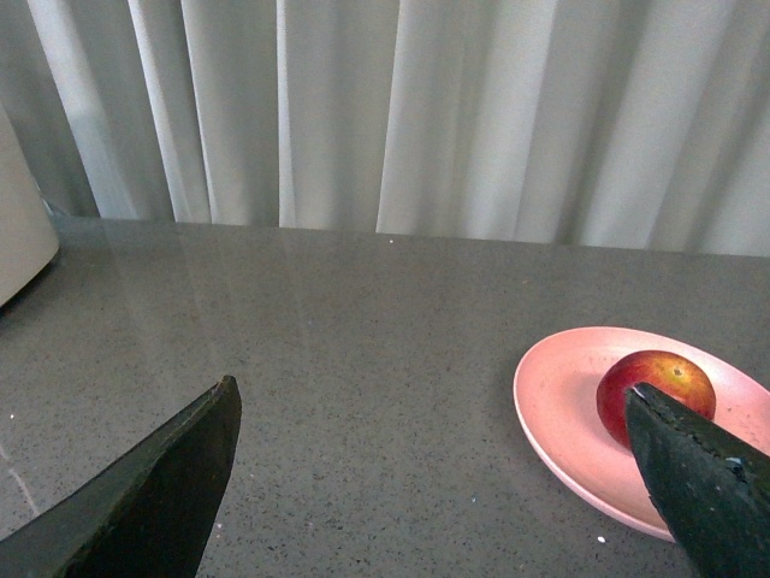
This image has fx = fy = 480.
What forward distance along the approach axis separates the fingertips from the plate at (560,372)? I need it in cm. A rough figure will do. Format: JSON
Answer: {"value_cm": 28}
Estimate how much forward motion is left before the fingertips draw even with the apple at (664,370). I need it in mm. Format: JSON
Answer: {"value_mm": 204}
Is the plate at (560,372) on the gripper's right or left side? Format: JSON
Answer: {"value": "right"}
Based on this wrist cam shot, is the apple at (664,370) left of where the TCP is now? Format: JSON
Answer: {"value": false}
